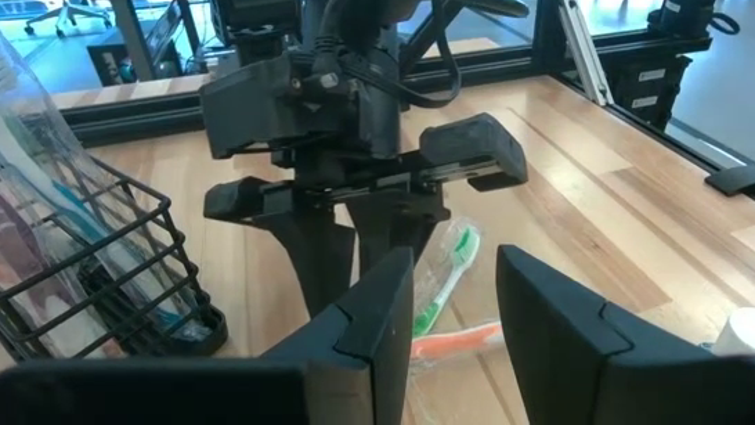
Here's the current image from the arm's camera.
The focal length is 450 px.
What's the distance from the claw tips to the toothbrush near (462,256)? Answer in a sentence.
From the end effector fingertips to the toothbrush near (462,256) it is 0.212 metres.
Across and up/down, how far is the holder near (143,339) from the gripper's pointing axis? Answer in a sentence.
In the gripper's own frame, pointing the fingers straight at the holder near (143,339) calls for a shift of 0.151 metres left and 0.098 metres down.
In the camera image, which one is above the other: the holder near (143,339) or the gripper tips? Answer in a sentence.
In the camera image, the gripper tips are above the holder near (143,339).
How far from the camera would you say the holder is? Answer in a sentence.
The distance from the camera to the holder is 0.226 metres.
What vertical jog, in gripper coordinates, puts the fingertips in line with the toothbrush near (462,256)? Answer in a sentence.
The TCP, moving up or down in the end effector's frame to center on the toothbrush near (462,256), needs to go 0.104 metres down.
